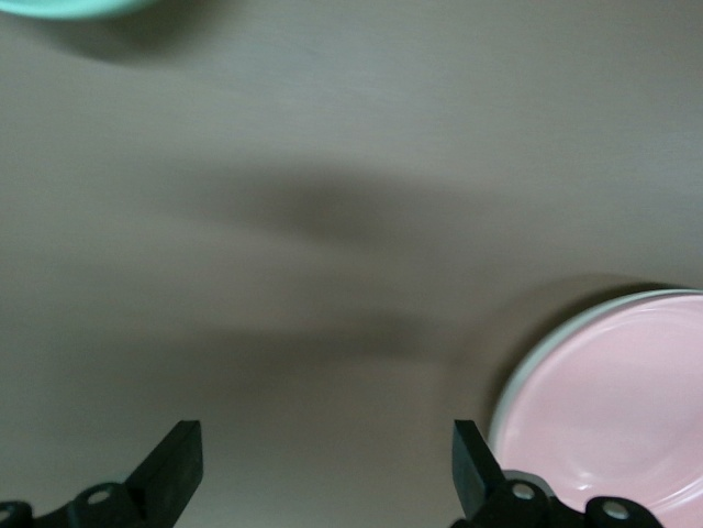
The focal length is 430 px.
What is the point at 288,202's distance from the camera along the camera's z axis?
0.781 ft

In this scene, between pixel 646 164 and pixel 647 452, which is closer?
pixel 646 164

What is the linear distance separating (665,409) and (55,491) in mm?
407

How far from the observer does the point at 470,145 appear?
236 millimetres

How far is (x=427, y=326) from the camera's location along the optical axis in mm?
267

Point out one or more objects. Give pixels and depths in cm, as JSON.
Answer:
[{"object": "beige plate", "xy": [515, 380], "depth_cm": 25.5}, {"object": "pink plate", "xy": [615, 408], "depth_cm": 27.2}]

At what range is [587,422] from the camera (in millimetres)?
274

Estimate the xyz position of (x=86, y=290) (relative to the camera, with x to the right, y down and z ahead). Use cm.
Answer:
(-15.6, 1.3, 24.5)

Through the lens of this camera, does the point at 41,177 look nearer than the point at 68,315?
Yes

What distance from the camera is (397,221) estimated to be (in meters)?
0.25

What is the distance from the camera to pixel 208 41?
21.0 cm

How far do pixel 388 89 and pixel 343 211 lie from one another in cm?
6.9

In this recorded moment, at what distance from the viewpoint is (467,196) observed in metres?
0.24

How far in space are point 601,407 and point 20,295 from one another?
0.36 m

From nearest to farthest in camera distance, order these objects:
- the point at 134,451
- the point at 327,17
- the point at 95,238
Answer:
1. the point at 327,17
2. the point at 95,238
3. the point at 134,451

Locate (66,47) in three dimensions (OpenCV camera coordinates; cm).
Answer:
(-14.2, -10.8, 20.7)

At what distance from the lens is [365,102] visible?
225mm

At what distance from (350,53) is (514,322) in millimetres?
186
